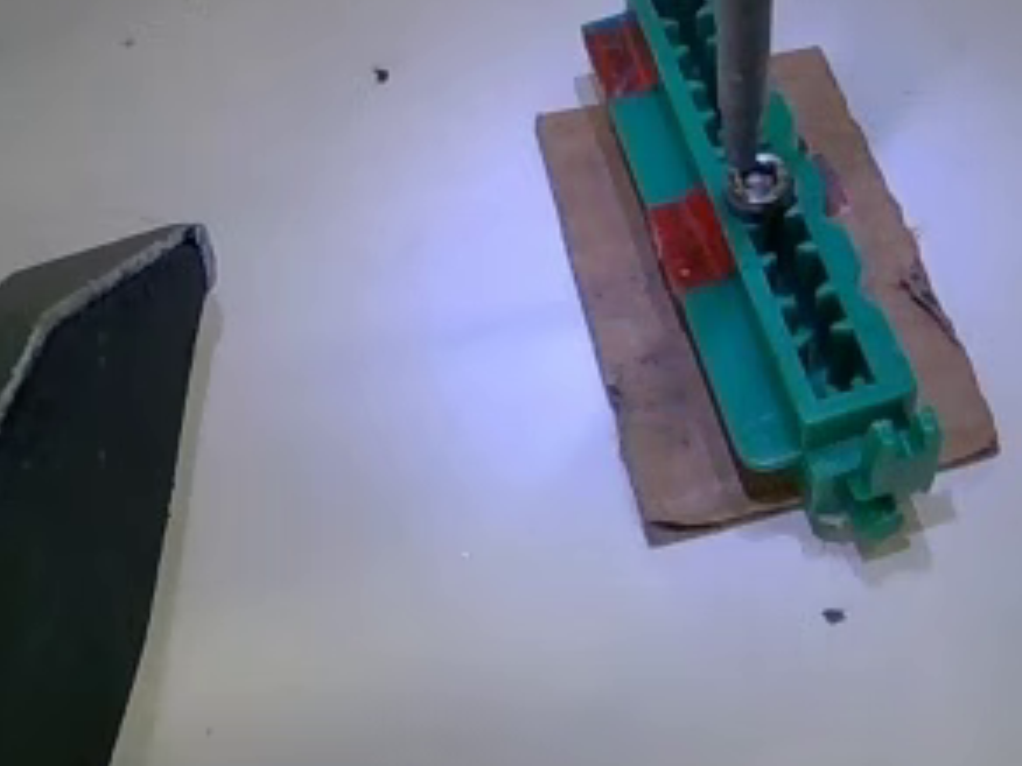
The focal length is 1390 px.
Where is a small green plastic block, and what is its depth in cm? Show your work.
Position in the image: (803, 362)
Endpoints: (676, 292), (835, 219)
Size in the image = sqrt((835 - 676)^2 + (292 - 219)^2) = 175 px
Physical size ≈ 1.4 cm
Depth = focal length * physical size / size in the image = 1390 * 1.4 / 175 = 11.1 cm
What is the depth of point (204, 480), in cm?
11.1
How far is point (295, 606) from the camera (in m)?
0.10
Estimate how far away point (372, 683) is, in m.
0.10
